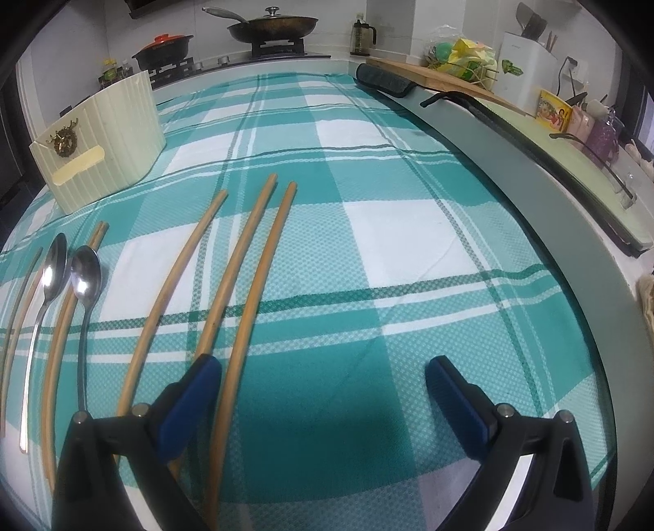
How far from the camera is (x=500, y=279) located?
0.14 m

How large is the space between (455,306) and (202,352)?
0.445 feet

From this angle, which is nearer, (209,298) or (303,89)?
(209,298)

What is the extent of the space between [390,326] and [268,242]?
0.09 m

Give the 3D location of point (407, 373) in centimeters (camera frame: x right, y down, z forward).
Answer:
(4.0, 4.2, 10.7)

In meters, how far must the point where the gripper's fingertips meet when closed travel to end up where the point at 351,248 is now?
0.06

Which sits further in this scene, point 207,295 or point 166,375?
point 207,295

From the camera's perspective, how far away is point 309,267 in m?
0.14

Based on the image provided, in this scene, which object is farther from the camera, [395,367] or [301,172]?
[301,172]

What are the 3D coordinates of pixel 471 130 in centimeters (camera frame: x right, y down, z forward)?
(15.5, -15.9, 19.2)

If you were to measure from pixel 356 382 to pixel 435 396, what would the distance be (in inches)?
1.44

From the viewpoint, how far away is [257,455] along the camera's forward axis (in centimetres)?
8.6

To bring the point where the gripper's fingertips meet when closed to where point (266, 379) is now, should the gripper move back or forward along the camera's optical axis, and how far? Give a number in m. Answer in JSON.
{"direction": "back", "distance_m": 0.023}

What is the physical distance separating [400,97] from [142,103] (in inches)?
14.26

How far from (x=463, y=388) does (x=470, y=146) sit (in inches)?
9.70

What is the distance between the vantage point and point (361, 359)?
112 mm

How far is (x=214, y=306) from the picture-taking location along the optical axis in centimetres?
12.6

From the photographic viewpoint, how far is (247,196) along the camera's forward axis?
0.596 feet

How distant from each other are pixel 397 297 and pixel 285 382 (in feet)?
0.24

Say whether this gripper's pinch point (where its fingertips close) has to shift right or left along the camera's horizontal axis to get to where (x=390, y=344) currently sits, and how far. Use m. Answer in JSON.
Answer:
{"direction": "right", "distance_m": 0.032}

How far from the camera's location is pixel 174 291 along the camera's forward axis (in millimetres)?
131

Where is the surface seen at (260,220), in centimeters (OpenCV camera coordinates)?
(-4.2, -4.2, 16.4)

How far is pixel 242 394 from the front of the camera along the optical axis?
0.10 metres

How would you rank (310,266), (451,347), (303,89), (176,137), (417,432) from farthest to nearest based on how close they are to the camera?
(303,89), (176,137), (310,266), (451,347), (417,432)

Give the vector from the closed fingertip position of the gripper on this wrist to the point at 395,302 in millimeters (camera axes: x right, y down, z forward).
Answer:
(38, -26, 0)

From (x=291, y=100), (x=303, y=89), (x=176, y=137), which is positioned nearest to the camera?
(x=176, y=137)

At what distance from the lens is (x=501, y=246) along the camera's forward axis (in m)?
0.15
